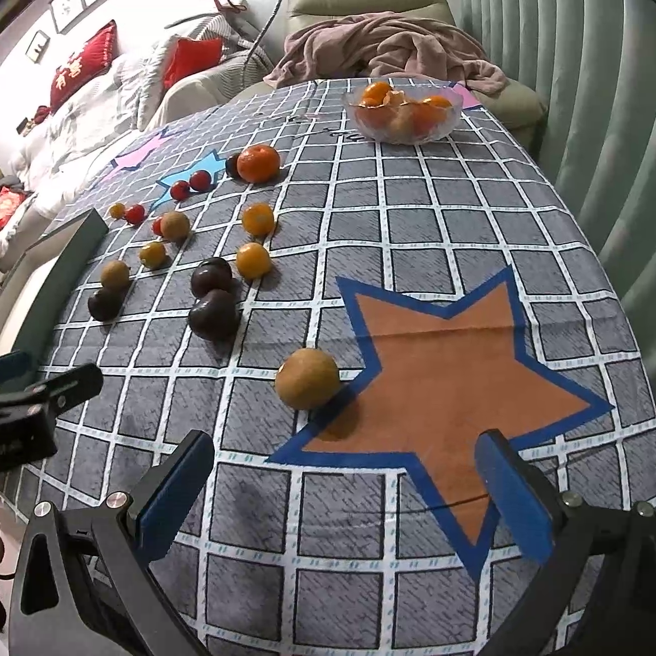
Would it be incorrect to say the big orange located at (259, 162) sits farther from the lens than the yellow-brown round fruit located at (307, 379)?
No.
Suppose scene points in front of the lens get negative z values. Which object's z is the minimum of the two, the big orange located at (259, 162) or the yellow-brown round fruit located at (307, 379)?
The big orange.
